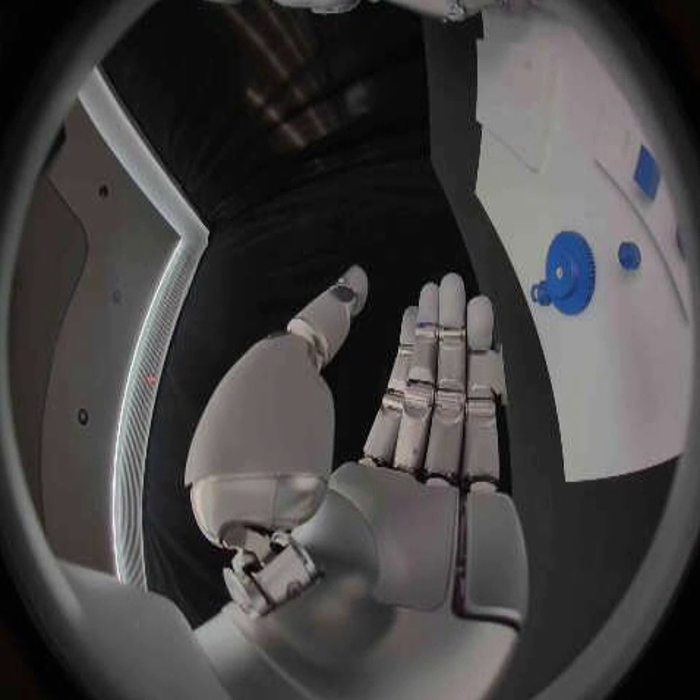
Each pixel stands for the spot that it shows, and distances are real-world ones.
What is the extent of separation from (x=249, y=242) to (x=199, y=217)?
80.9 cm

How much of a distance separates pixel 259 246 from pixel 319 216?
0.405 m

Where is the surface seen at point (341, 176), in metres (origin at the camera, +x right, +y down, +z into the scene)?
(-0.050, -0.815, 1.010)

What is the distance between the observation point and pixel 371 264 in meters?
0.771

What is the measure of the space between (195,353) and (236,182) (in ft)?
3.301

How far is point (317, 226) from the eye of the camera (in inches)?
37.33

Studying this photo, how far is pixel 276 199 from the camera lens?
1.186 meters

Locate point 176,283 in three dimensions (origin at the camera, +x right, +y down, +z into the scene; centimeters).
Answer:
(-140.5, -43.3, 123.2)

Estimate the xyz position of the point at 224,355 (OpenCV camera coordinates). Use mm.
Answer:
(-657, 21, 935)

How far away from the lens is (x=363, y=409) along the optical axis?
0.622m

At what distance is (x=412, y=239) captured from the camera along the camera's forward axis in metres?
0.740

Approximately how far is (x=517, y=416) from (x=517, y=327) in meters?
0.113

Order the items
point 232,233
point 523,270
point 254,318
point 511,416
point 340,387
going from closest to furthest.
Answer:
point 523,270 → point 511,416 → point 340,387 → point 254,318 → point 232,233

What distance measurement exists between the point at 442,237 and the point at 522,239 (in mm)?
595

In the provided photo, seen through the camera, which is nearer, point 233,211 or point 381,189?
point 381,189

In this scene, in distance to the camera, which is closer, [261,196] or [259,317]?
[259,317]

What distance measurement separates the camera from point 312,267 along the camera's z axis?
0.874 m

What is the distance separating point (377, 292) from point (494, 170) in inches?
21.48

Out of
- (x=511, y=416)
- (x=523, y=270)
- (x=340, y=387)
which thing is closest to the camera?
(x=523, y=270)

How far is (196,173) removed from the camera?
99.0 cm

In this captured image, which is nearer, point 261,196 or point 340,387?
point 340,387

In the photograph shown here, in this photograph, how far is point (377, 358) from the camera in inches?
26.17

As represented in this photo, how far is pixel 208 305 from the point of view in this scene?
1.129m
